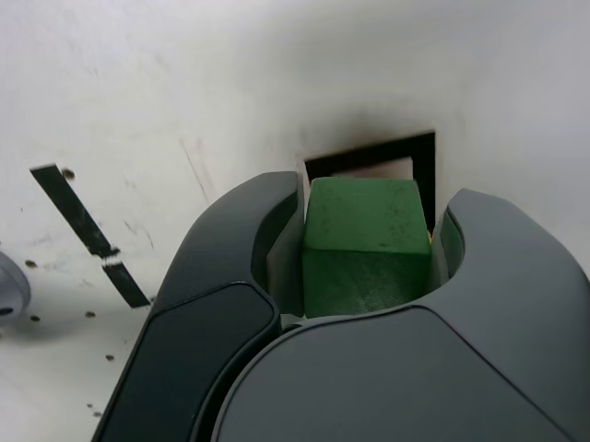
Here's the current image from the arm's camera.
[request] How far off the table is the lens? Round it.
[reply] 24cm.
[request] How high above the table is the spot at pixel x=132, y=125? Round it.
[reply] 0cm.
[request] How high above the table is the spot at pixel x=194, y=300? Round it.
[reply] 19cm.
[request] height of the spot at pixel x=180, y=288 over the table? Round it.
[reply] 18cm.
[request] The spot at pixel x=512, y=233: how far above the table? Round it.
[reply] 18cm.
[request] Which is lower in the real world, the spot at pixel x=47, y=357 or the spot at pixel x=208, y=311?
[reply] The spot at pixel x=47, y=357.
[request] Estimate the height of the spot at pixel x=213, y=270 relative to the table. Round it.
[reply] 18cm.
